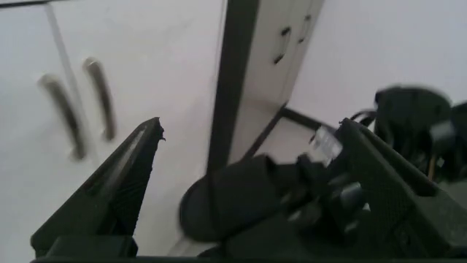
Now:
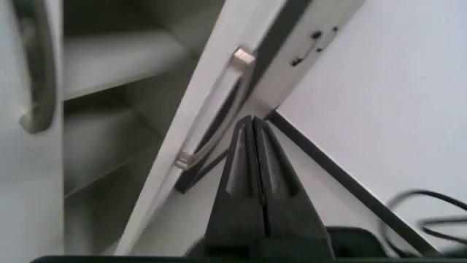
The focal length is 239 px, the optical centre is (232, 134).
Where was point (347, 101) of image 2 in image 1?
[347, 74]
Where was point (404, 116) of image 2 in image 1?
[407, 68]
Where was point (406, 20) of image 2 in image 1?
out of view
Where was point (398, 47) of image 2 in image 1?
[372, 11]
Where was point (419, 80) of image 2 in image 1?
[405, 31]
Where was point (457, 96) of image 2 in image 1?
[451, 31]
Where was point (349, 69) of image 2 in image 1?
[337, 46]
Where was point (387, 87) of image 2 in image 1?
[378, 48]
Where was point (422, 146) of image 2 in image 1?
[437, 90]
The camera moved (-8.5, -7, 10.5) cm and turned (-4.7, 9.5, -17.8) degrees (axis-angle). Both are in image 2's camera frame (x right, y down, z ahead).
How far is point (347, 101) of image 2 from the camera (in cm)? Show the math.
In image 1: (347, 74)
Lens distortion: small
Without the rotation = (347, 74) rotated by (4.7, -9.5, 17.8) degrees = (318, 88)
Shift in x = 318 - 347 = -29 px
Pixels from centre = 318 - 232 = 86 px
Depth = (focal length × move right - pixels from centre × move ahead) / shift = (239 × (-8.5) - 86 × 10.5) / (-29) = (-2031.5 - 903) / (-29) = -2934.5 / (-29) = 101.2 cm
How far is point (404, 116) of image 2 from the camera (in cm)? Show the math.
In image 1: (407, 68)
Lens distortion: small
Without the rotation = (407, 68) rotated by (4.7, -9.5, 17.8) degrees = (368, 101)
Shift in x = 368 - 404 = -36 px
Pixels from centre = 368 - 232 = 136 px
Depth = (focal length × move right - pixels from centre × move ahead) / shift = (239 × (-8.5) - 136 × 10.5) / (-36) = (-2031.5 - 1428) / (-36) = -3459.5 / (-36) = 96.1 cm
